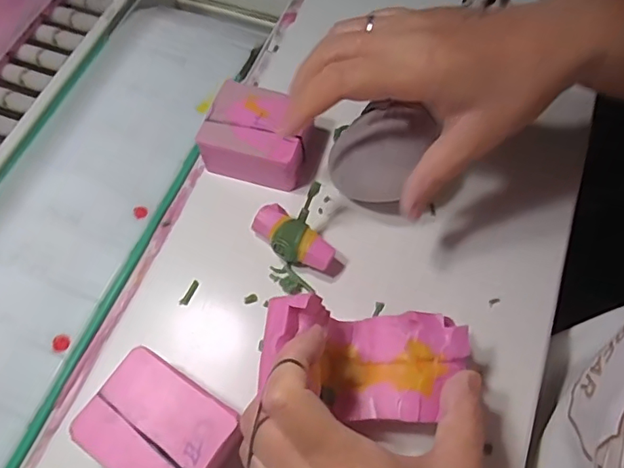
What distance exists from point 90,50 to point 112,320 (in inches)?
9.28

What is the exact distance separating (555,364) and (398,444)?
136 mm

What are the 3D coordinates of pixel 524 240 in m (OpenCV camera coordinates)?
(0.141, 0.004, 0.342)

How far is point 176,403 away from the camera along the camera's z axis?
0.268 metres

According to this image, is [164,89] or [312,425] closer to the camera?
[312,425]

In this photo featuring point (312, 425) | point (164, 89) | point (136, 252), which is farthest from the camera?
point (164, 89)

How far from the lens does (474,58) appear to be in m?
0.255

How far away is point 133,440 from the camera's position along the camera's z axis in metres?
0.260

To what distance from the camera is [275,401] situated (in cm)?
21.9

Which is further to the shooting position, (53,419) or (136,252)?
(136,252)

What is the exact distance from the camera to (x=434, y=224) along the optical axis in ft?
1.156

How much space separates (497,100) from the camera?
261mm

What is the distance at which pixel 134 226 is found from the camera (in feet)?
1.142

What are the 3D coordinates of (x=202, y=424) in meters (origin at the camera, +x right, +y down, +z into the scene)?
(-0.056, 0.097, 0.264)

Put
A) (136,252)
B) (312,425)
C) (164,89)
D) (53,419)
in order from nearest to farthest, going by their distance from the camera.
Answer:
1. (312,425)
2. (53,419)
3. (136,252)
4. (164,89)

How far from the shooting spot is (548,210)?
354 millimetres

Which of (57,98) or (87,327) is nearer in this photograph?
(87,327)

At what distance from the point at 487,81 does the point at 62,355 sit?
0.936 ft

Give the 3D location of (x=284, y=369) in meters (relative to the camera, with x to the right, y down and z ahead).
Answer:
(-0.012, 0.060, 0.229)

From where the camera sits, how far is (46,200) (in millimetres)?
353

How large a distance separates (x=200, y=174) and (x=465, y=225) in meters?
0.191

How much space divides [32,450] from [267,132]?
0.238m

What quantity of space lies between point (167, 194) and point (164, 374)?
13.6 centimetres
